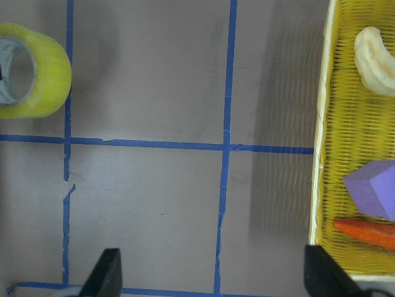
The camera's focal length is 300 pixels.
### From the tips of the fingers, how far forward along the approach axis is the tape @ (42,73)? (Unit: millimetres)
210 mm

### From the jaws, how far left or right is the tape @ (42,73)? (Unit: millimetres)
left: 189 mm

